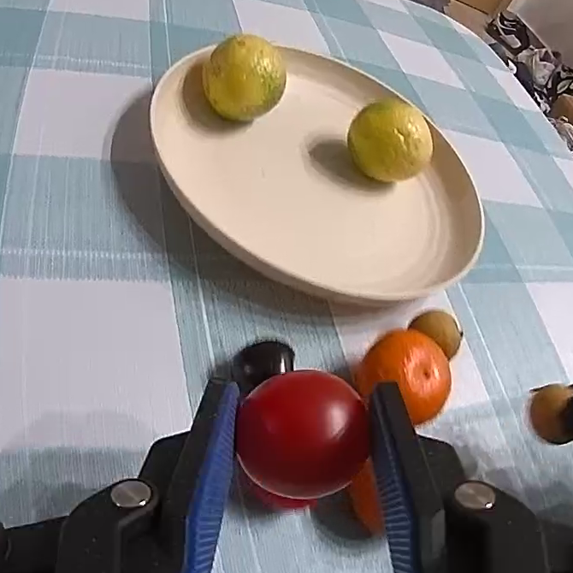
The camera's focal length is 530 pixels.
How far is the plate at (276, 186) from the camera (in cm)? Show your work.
Actual size ≈ 21.9 cm
Edges: (166, 74), (464, 273)
Apparent size = √((464 − 166)² + (273 − 74)²) = 358 px
Distance = focal length × actual size ÷ apparent size = 530 × 21.9 ÷ 358 = 32.4 cm
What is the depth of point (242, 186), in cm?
30.3
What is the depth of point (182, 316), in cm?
24.5
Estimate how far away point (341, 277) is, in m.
0.285
